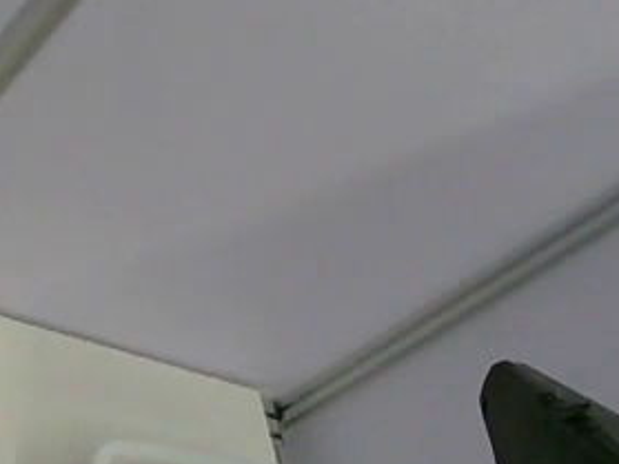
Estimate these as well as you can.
(1) Which of the spot at pixel x=231, y=251 and the spot at pixel x=325, y=416 is the camera farther from?
Solution: The spot at pixel x=325, y=416.
(2) the depth at the spot at pixel x=384, y=54?
Solution: Approx. 71.2 cm.
(3) Is it the case that the spot at pixel x=378, y=362 lies farther from the camera than the spot at pixel x=351, y=38?
Solution: Yes.
(4) Compare the spot at pixel x=380, y=351 with the spot at pixel x=267, y=96: which one is closer to the camera?
Solution: The spot at pixel x=267, y=96.
(5) Give an estimate of the distance between the spot at pixel x=351, y=38 and the spot at pixel x=378, y=362.
Solution: Approx. 52.3 cm.
(6) Roughly how far is the spot at pixel x=231, y=251 from the spot at pixel x=267, y=96 in the actual scene?
Solution: Approx. 21.2 cm.
